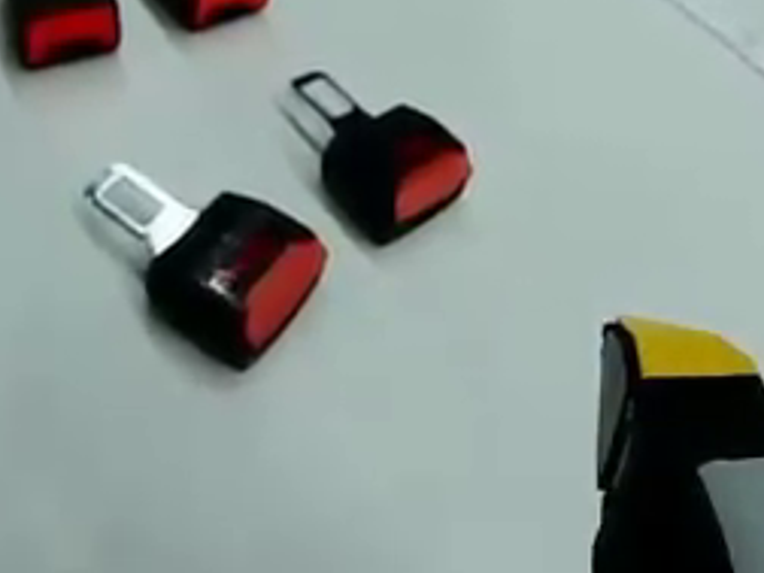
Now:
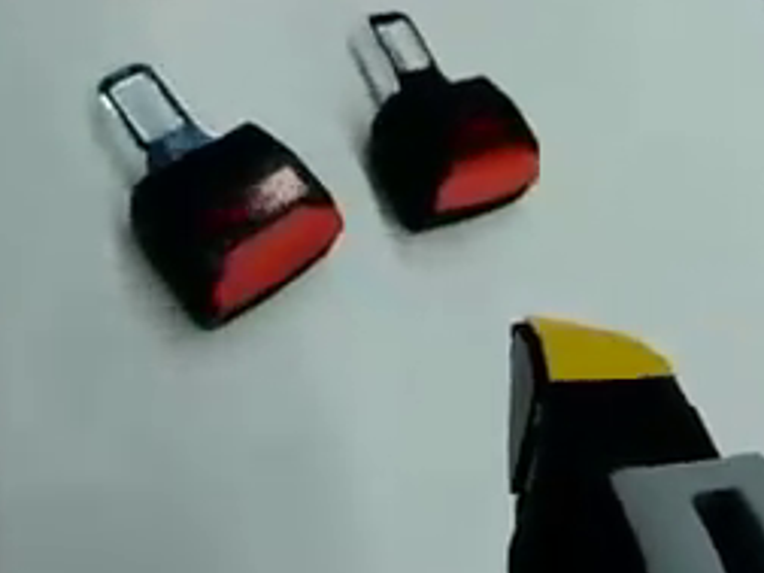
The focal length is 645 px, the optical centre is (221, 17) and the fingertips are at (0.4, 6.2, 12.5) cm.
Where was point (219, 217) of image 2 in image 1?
[229, 274]
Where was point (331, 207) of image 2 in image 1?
[315, 241]
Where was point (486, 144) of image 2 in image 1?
[421, 157]
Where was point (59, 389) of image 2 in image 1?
[129, 457]
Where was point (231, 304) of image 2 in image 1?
[258, 345]
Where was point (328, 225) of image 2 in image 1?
[316, 257]
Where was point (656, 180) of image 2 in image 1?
[576, 150]
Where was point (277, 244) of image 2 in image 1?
[280, 283]
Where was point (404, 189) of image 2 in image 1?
[365, 212]
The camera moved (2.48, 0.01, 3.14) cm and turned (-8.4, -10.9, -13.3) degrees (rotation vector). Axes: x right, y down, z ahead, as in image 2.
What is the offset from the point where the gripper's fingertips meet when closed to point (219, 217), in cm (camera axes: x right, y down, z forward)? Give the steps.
Match in image 1: (229, 274)
Lens distortion: small
Corrected for the turn = (229, 274) rotated by (8.4, 10.9, 13.3) degrees = (302, 182)
Shift in x = 302 - 219 = 83 px
Pixels from centre = 302 - 221 = 81 px
Depth = (focal length * move right - pixels from centre * move ahead) / shift = (645 * 2.48 - 81 * 3.14) / 83 = (1599.6 - 254.34) / 83 = 1345.26 / 83 = 16.2 cm
Right of the camera ≈ 0.0 cm
Down from the camera ≈ 5.2 cm
Offset = (right, down, depth) - fingertips = (0.0, 5.2, 16.2) - (0.4, 6.2, 12.5) = (-0.4, -1.0, 3.7) cm
If I closed now, would that point be between the fingertips? no
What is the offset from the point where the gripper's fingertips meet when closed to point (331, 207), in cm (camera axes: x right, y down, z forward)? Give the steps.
Match in image 1: (315, 241)
Lens distortion: small
Corrected for the turn = (315, 241) rotated by (8.4, 10.9, 13.3) degrees = (393, 176)
Shift in x = 393 - 331 = 62 px
Pixels from centre = 393 - 221 = 172 px
Depth = (focal length * move right - pixels from centre * move ahead) / shift = (645 * 2.48 - 172 * 3.14) / 62 = (1599.6 - 540.08) / 62 = 1059.52 / 62 = 17.1 cm
Right of the camera ≈ 3.1 cm
Down from the camera ≈ 5.2 cm
Offset = (right, down, depth) - fingertips = (3.1, 5.2, 17.1) - (0.4, 6.2, 12.5) = (2.7, -1.0, 4.6) cm
If I closed now, would that point be between the fingertips? no
